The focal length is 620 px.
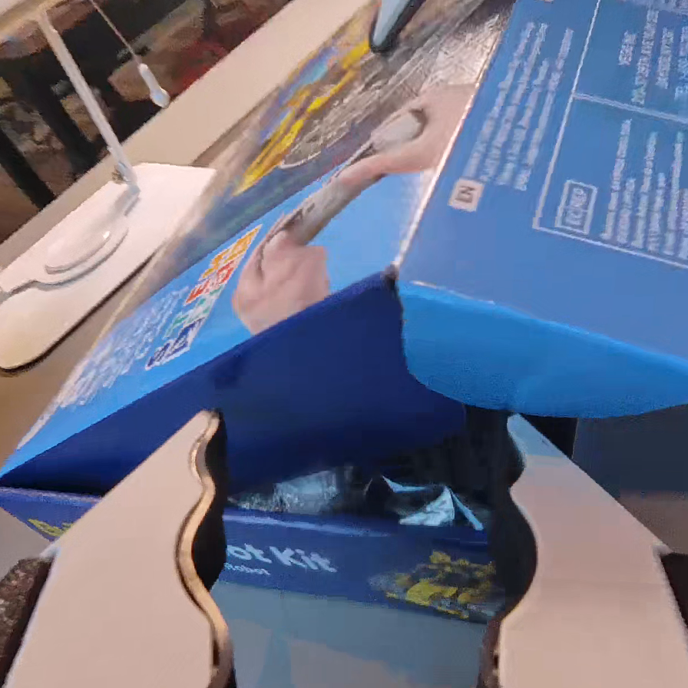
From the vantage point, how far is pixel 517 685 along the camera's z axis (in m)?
0.065

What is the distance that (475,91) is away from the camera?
14.9cm

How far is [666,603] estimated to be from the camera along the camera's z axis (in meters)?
0.076

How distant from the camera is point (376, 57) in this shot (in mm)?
236

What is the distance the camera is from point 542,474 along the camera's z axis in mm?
107

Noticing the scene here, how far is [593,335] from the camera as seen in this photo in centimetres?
10.2

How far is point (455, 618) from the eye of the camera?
193 millimetres

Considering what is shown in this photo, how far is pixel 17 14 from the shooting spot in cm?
43.1

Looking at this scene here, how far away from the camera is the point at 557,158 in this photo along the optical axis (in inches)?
5.18
